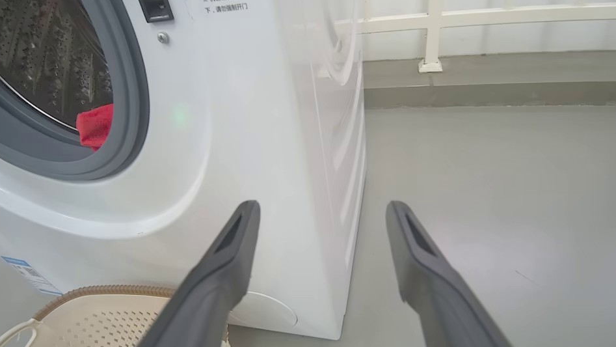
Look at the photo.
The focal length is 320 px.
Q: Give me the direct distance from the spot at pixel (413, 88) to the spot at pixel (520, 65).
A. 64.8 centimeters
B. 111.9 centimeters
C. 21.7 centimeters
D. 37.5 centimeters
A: D. 37.5 centimeters
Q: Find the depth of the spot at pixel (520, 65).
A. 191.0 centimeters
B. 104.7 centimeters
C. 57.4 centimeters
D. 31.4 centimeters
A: B. 104.7 centimeters
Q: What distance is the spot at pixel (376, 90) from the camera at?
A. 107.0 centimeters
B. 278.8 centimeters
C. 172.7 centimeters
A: A. 107.0 centimeters
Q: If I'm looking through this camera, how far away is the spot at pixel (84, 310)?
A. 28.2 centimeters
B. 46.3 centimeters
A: B. 46.3 centimeters
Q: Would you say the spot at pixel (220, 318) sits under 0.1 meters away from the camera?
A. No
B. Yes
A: B. Yes
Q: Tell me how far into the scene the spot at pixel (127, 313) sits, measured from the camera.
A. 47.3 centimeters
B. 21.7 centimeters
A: A. 47.3 centimeters
